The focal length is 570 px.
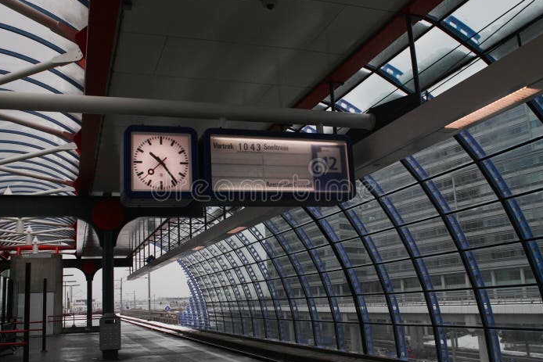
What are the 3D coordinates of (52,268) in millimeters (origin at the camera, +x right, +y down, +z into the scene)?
(-13697, 5488, 35650)

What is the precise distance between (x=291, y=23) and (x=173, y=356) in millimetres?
13740

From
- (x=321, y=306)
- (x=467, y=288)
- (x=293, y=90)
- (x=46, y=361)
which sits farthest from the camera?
(x=321, y=306)

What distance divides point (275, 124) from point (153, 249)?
3889 cm

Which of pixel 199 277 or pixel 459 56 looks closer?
pixel 459 56

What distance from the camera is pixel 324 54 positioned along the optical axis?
9809 millimetres

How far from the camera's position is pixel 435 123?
7534 mm

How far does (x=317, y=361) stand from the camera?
16.3 meters

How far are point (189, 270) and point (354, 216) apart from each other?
102ft

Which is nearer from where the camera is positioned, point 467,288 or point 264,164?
point 264,164

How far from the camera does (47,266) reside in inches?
1395

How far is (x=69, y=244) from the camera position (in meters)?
45.2

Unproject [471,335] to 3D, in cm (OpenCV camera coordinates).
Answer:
(597, 463, 1706)

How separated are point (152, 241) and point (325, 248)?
24.0 m

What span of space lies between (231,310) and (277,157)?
31.8 metres

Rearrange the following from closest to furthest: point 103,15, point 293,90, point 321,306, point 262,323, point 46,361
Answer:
point 103,15, point 293,90, point 46,361, point 321,306, point 262,323

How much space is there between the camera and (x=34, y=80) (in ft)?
42.6

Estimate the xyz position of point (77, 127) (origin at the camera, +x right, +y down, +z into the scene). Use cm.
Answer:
(-520, -145, 1522)

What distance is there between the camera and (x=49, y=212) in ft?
67.3

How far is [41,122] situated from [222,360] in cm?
865

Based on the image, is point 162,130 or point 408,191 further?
point 408,191

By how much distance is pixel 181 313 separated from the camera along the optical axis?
178ft

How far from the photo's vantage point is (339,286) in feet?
76.9
